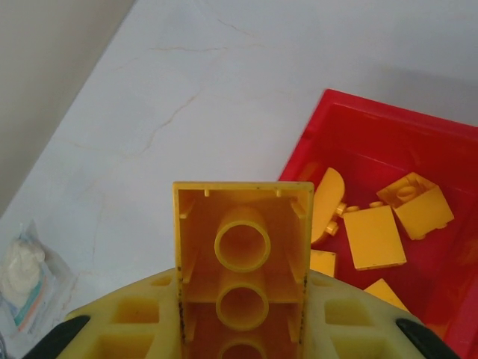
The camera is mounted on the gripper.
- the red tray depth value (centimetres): 20.6
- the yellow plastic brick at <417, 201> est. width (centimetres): 3.2
